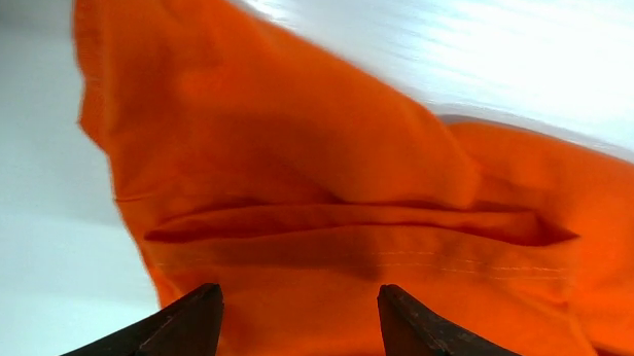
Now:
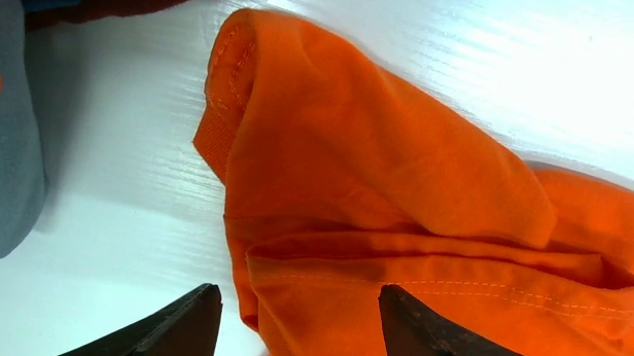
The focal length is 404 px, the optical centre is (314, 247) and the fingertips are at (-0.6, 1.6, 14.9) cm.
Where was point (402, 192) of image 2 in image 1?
[305, 158]
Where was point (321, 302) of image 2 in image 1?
[241, 286]
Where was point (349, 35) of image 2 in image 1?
out of view
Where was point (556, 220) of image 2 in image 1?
[479, 177]
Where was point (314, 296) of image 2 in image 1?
[233, 280]
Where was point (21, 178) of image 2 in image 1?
out of view
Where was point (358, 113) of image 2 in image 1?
[242, 73]
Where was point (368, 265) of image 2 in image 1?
[281, 242]
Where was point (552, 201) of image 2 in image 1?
[471, 156]
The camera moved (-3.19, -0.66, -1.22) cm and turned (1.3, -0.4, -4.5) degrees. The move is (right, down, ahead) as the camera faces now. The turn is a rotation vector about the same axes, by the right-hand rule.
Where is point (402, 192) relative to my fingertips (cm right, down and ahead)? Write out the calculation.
In image 1: (305, 158)
Lens distortion: small
With the camera's turn undone = (305, 158) rotated by (-1.3, 0.4, 4.5) degrees = (314, 167)
Disparity in x = 314 − 402 = -88 px
Pixels from centre = 314 − 314 = 0 px
Depth = (focal length × move right − pixels from centre × move ahead) / disparity = (404 × (-3.19) − 0 × (-1.22)) / (-88) = (-1288.76 − 0) / (-88) = -1288.76 / (-88) = 14.6 cm
Right of the camera = (x − centre x) × depth / focal length = (402 − 314) × 14.6 / 404 = 3.2 cm
Down from the camera = (y − centre y) × depth / focal length = (192 − 247) × 14.6 / 404 = -2.0 cm
From the fingertips = (right, down, depth) − fingertips = (3.2, -2.0, 14.6) − (-0.6, 1.6, 14.9) = (3.8, -3.6, -0.3) cm
Between the fingers? no
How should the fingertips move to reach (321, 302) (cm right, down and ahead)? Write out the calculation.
In image 1: (241, 286)
Lens distortion: small
With the camera's turn undone = (241, 286) rotated by (-1.3, 0.4, 4.5) degrees = (241, 289)
Disparity in x = 241 − 321 = -80 px
Pixels from centre = 241 − 314 = -73 px
Depth = (focal length × move right − pixels from centre × move ahead) / disparity = (404 × (-3.19) − (-73) × (-1.22)) / (-80) = (-1288.76 − 89.06) / (-80) = -1377.82 / (-80) = 17.2 cm
Right of the camera = (x − centre x) × depth / focal length = (321 − 314) × 17.2 / 404 = 0.3 cm
Down from the camera = (y − centre y) × depth / focal length = (302 − 247) × 17.2 / 404 = 2.3 cm
From the fingertips = (right, down, depth) − fingertips = (0.3, 2.3, 17.2) − (-0.6, 1.6, 14.9) = (0.9, 0.7, 2.3) cm
Between the fingers? no
